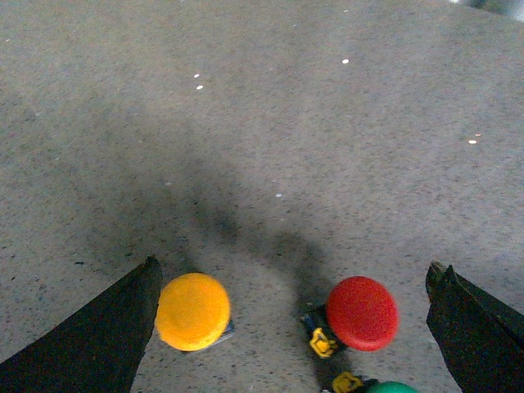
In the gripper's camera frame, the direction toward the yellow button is down.
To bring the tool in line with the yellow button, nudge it left.
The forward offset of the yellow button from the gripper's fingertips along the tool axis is 3.3 cm.
